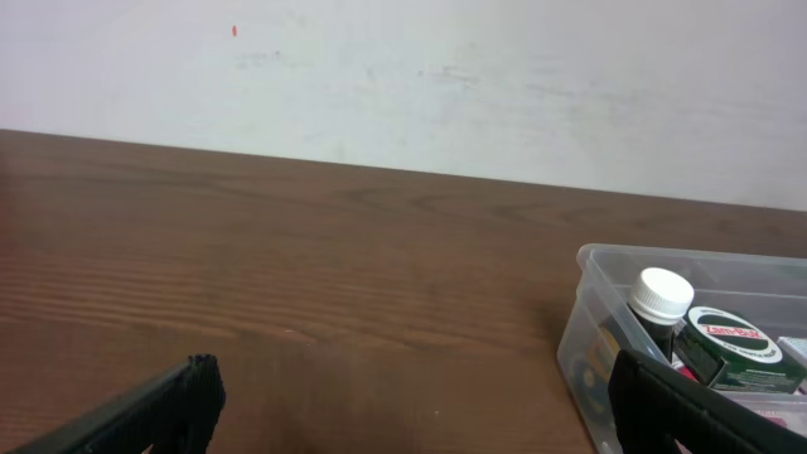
From the fingertips, the nearer of the container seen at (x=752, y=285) and the dark Zam-Buk ointment box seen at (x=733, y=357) is the dark Zam-Buk ointment box.
